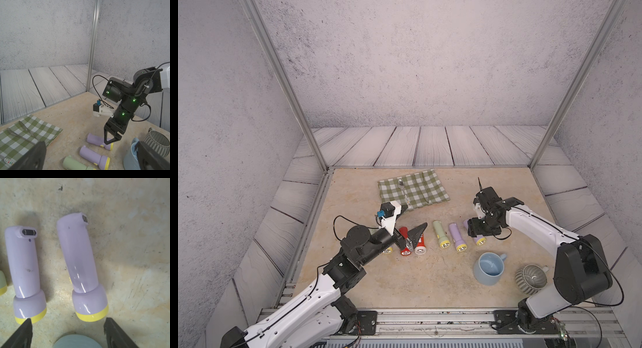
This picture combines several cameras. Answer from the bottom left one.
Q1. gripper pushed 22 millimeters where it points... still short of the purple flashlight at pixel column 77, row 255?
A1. yes

